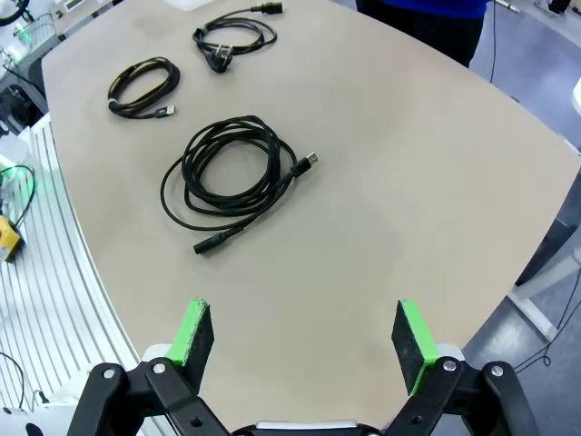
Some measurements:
> Report the depth value at the spot at pixel (270, 103). Use inches.
Approx. 17.2 inches
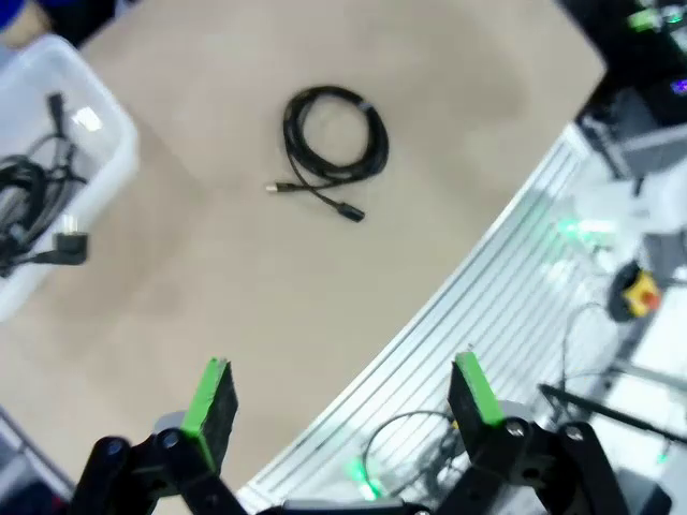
> Report the depth value at the spot at pixel (223, 161). Use inches.
Approx. 17.6 inches
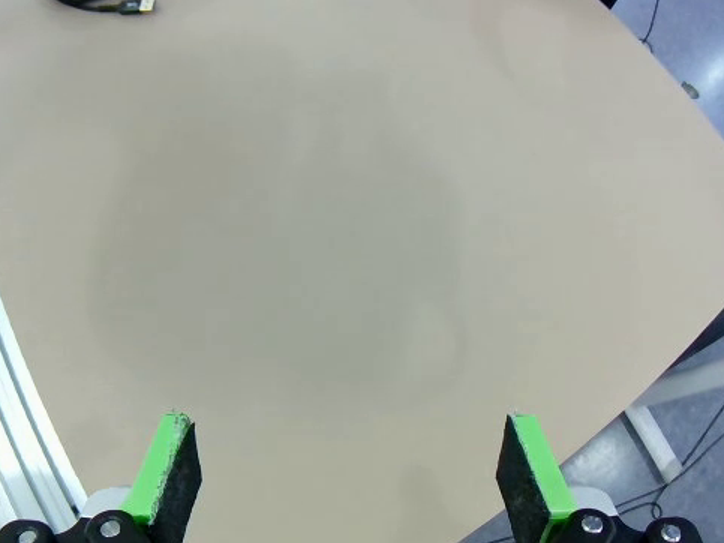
> Report the depth value at the spot at pixel (642, 402). Use inches.
Approx. 45.9 inches
